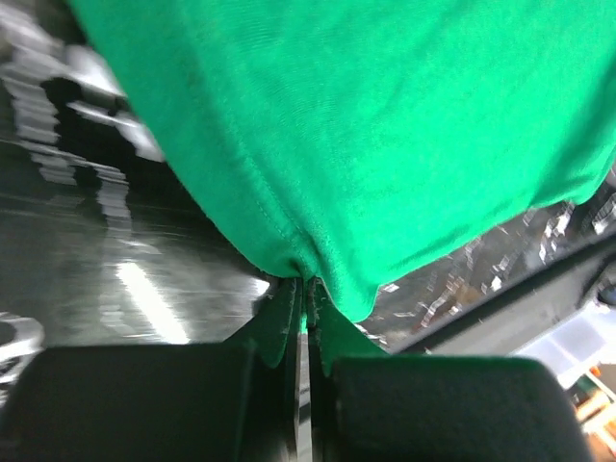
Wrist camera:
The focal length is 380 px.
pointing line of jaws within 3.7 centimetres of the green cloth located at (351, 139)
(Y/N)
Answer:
N
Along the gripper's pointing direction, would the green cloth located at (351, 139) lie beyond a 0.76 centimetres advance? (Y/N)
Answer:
Y
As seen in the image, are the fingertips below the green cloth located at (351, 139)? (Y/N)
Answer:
Y
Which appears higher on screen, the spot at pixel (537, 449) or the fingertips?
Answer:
the fingertips
